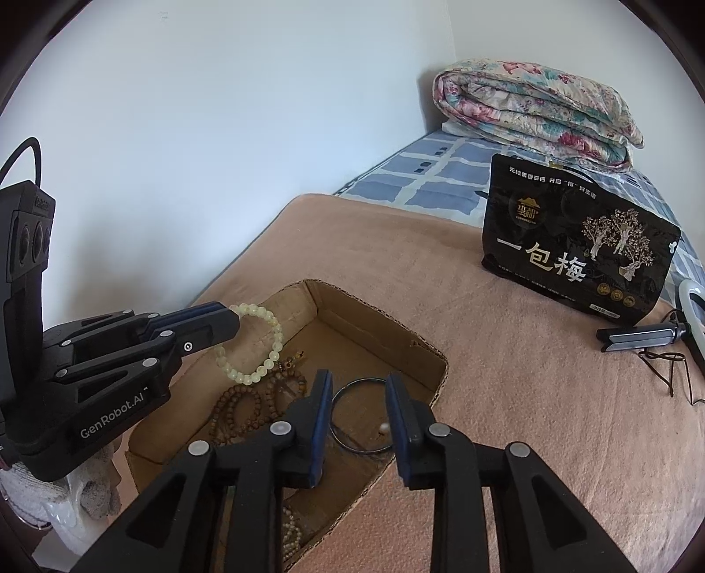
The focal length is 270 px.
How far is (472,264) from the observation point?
12.74 inches

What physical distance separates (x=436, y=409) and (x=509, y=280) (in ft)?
0.623

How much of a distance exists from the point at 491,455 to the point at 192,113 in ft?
1.492

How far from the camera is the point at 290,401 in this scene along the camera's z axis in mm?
238

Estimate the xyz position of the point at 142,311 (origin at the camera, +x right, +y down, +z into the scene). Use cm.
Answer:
(-31.0, 0.7, 30.6)

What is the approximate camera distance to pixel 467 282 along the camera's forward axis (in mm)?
308

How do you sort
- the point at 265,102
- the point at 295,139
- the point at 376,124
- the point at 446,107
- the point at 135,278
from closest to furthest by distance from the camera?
the point at 135,278, the point at 265,102, the point at 295,139, the point at 376,124, the point at 446,107

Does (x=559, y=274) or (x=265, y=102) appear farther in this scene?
(x=265, y=102)

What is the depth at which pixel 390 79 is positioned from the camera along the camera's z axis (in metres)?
0.550

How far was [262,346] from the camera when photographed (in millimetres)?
261

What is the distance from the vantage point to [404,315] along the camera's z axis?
29.0 centimetres

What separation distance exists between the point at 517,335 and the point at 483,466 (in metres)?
0.228

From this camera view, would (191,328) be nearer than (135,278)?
Yes

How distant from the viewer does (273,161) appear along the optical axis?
0.409 meters

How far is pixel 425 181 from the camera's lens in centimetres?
52.7

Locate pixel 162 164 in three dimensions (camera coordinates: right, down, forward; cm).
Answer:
(-25.7, -19.0, 25.8)

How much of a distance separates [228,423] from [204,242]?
0.275 metres

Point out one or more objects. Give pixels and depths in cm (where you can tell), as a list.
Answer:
- pale bracelet [258, 341]
- ring [353, 398]
- box [383, 321]: 22.0 cm
